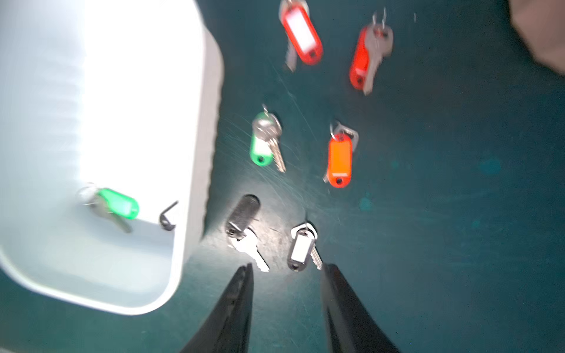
Which is the more faraway one, the spot at (377, 48) or the spot at (320, 259)? It's the spot at (320, 259).
Need depth of the spot at (102, 14) from the camera. Give it in inches. Close to 7.3 inches.
Checking: how far is the spot at (320, 259) from the spot at (247, 179)? Give it in inches. They're about 4.4 inches apart.
From the camera, how far is the spot at (330, 139)? Give it in inches. I'd say 7.5 inches.
What distance is the spot at (247, 179) from the camera at? Give it in inches. It's 8.0 inches away.
Report the point-to-point distance between the spot at (377, 48) and the spot at (330, 139). Give it in inches. Somewhere around 3.2 inches.
